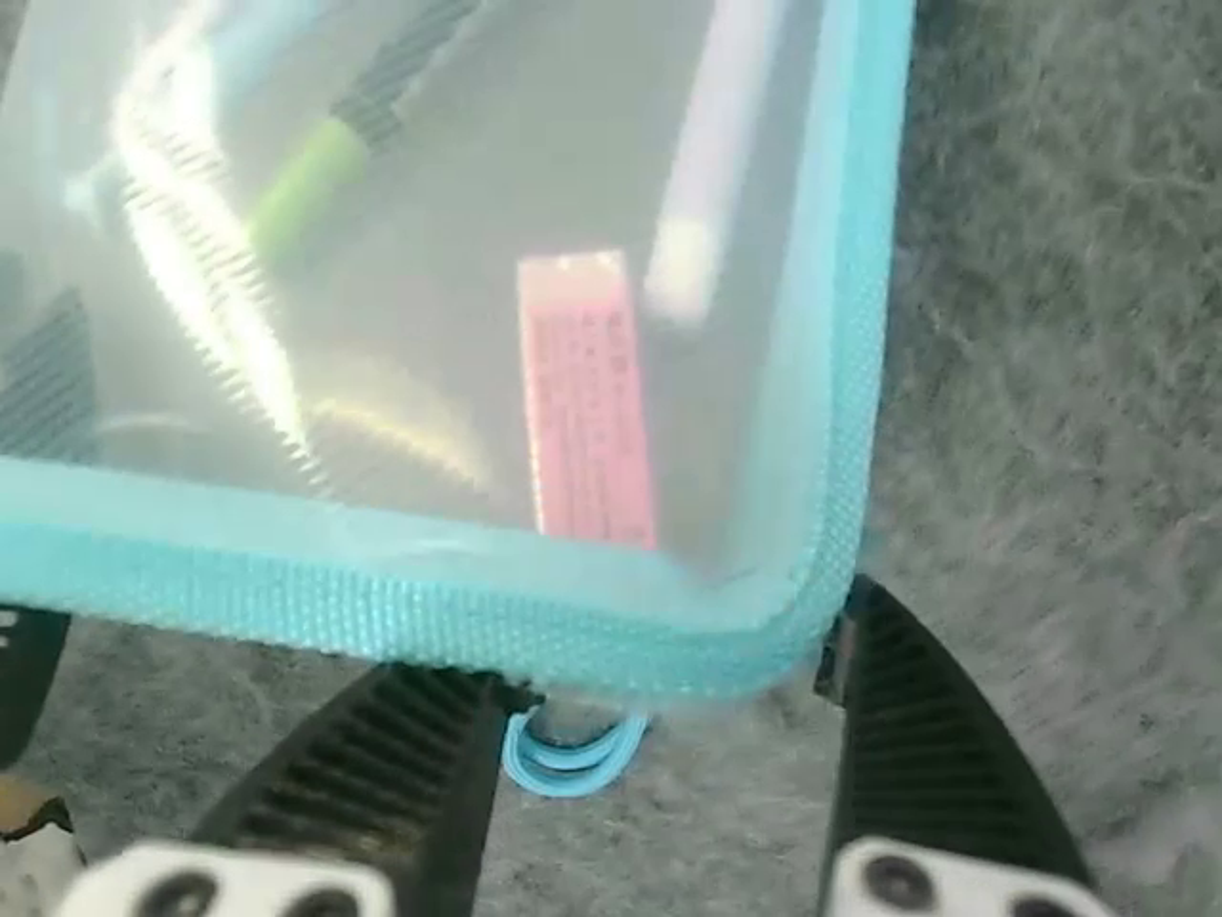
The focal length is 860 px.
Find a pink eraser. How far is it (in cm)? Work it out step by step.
Position in the image: (589, 392)
Opposite edges: (526, 409), (639, 396)
Apparent size = sqrt((639 - 526)**2 + (409 - 396)**2) = 114 px
Real size ~ 2.3 cm
Depth = focal length * real size / apparent size = 860 * 2.3 / 114 = 17.4 cm
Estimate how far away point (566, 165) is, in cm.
18.0
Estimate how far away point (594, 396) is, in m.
0.17
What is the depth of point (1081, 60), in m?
0.18
